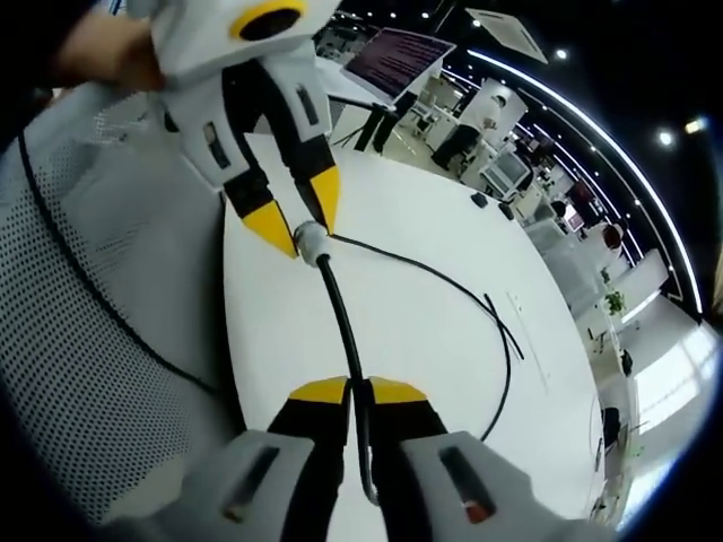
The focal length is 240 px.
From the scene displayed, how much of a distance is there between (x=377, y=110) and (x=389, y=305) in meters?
0.442

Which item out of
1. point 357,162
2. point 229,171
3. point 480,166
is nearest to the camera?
point 229,171

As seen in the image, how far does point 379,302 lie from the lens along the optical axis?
1.034 feet

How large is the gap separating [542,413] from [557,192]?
20.163 feet

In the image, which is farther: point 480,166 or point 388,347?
point 480,166

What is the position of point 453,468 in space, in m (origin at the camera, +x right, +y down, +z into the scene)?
(0.025, 0.052, 0.044)

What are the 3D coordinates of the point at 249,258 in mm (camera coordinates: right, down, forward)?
(-135, -19, 265)

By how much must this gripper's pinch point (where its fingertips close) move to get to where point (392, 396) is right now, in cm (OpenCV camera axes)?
(0.9, -1.1, -3.8)

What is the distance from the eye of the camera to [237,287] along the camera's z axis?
23.8cm

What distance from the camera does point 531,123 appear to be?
4.041 metres

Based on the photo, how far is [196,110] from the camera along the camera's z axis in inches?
2.62

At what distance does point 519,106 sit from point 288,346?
22.673 ft

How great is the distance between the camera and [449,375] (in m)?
0.294

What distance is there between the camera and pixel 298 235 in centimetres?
14.1

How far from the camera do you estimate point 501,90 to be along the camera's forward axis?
3656 millimetres

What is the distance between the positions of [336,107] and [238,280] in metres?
2.025

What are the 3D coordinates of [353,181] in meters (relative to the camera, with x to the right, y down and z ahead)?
(-0.016, -0.189, 0.463)

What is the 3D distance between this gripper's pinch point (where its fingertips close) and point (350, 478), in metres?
0.149

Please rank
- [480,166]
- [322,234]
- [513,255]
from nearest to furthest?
1. [322,234]
2. [513,255]
3. [480,166]

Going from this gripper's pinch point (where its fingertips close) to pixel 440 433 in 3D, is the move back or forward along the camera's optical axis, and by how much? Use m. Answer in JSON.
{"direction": "back", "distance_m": 0.067}

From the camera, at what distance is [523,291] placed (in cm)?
56.2

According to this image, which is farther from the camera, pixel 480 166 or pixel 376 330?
pixel 480 166

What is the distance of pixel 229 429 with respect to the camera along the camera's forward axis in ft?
0.517

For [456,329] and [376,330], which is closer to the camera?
[376,330]

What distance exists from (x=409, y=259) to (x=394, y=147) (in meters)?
3.199

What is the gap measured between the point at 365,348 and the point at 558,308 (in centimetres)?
85.3

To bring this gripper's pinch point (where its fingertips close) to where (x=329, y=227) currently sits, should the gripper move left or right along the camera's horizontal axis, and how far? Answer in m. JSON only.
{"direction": "left", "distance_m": 0.024}
